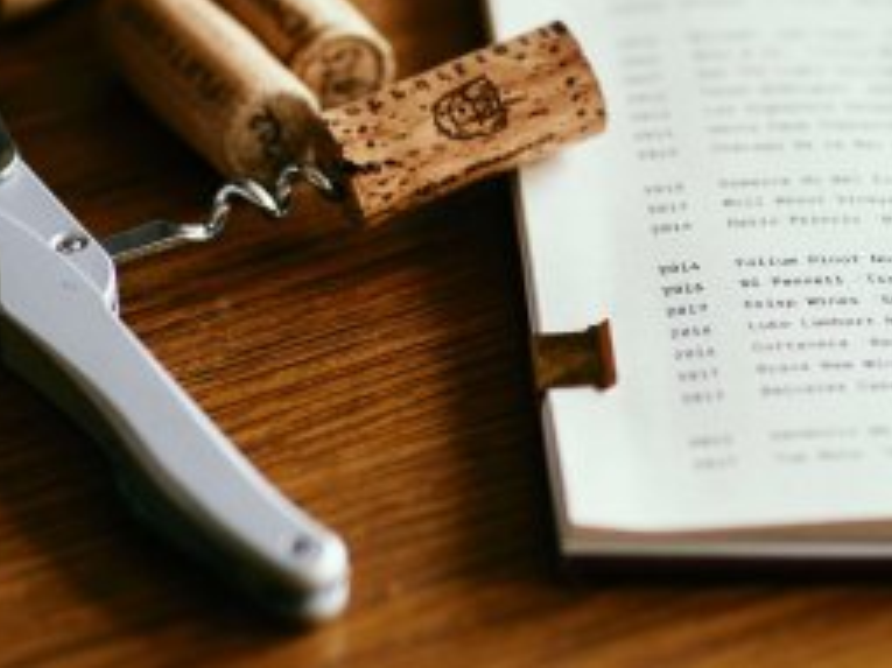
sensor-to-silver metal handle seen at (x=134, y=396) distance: 0.538m
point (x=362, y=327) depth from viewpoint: 0.570m
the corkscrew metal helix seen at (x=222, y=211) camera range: 0.578m
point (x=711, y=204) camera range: 0.585m
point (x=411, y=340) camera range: 0.569m
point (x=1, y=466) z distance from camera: 0.546m
